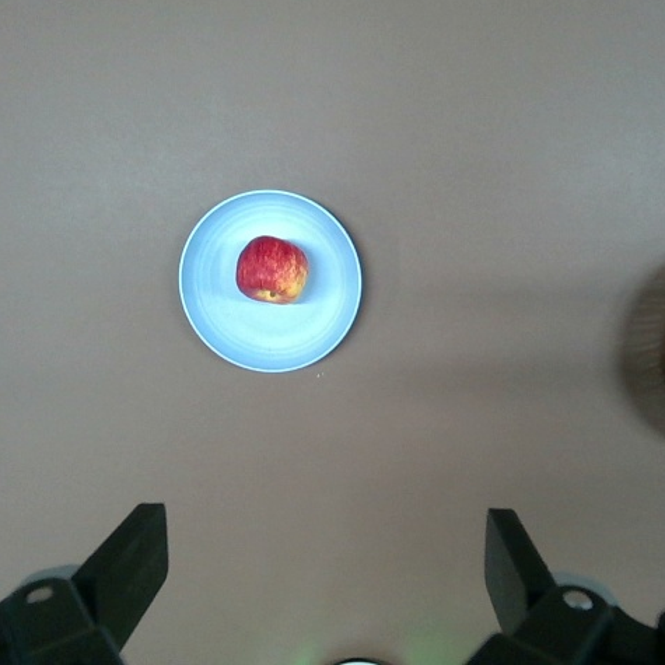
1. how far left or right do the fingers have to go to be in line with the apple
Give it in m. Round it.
0.08 m left
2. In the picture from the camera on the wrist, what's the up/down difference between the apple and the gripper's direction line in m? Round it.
0.10 m up
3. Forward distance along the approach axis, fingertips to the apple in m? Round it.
0.37 m
